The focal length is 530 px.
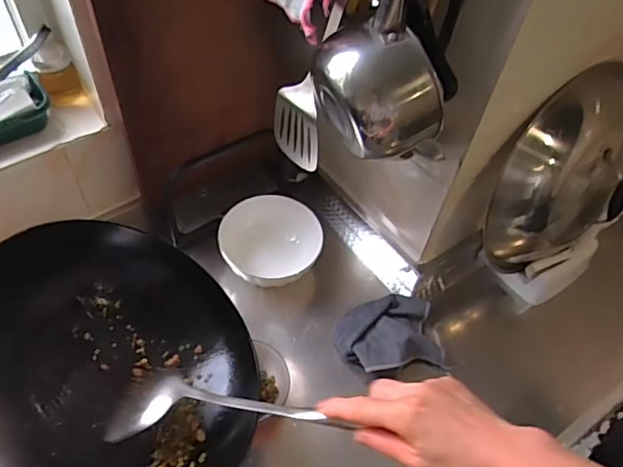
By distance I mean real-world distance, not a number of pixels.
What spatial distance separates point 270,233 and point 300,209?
0.067 meters

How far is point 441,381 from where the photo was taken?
19.11 inches

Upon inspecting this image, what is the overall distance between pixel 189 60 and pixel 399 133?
1.019 ft

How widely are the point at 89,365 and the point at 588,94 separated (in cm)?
70.6

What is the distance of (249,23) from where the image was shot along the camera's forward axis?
26.95 inches

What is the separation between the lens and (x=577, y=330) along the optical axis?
36.19 inches

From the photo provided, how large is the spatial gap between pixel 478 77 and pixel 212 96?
363 mm

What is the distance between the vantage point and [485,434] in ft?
1.429

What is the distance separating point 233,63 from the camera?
0.727m

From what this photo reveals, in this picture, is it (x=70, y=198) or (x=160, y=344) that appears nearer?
(x=160, y=344)

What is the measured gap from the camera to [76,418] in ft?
1.724

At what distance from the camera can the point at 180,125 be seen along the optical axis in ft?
2.460

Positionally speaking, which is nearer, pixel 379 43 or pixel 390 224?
pixel 379 43

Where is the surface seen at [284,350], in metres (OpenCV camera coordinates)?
(-0.064, 0.266, 1.191)

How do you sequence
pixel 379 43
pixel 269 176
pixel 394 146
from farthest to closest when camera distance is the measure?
pixel 269 176 > pixel 394 146 > pixel 379 43

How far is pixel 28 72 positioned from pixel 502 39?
0.608 meters

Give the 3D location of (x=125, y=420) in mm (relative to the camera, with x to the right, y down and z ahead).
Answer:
(-195, 195, 533)

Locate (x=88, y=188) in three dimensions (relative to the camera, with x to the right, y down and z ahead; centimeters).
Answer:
(-34.7, -7.0, 79.1)

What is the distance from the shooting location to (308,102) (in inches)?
23.49

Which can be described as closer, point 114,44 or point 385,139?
point 385,139

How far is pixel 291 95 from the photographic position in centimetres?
60.5

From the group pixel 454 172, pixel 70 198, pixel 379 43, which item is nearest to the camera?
pixel 379 43

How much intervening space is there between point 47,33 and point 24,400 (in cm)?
49.7
